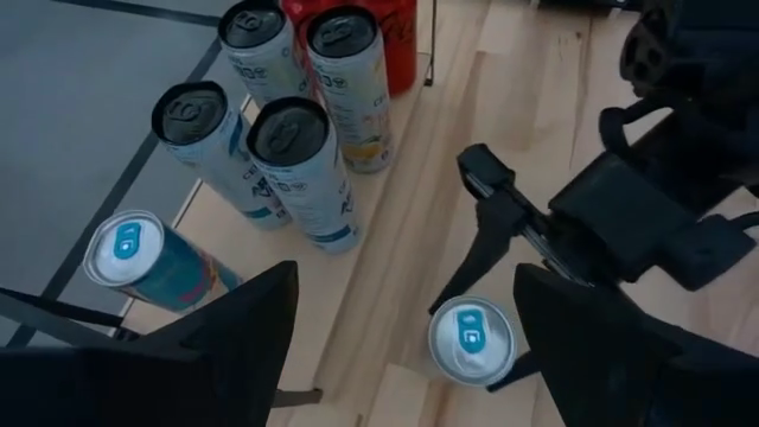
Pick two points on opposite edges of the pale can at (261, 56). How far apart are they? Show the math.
Physical span ≈ 5.2 cm
Edge pixels: (234, 67), (296, 42)
Span in pixels = sqrt((296 - 234)^2 + (67 - 42)^2) = 67 px
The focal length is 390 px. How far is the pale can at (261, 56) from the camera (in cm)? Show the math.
Depth = focal length * physical span / span in pixels = 390 * 5.2 / 67 = 30.3 cm
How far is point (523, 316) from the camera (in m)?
0.102
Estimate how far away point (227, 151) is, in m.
0.268
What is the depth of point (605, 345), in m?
0.072
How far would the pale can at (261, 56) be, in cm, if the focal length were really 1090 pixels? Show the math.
Depth = focal length * physical span / span in pixels = 1090 * 5.2 / 67 = 84.6 cm
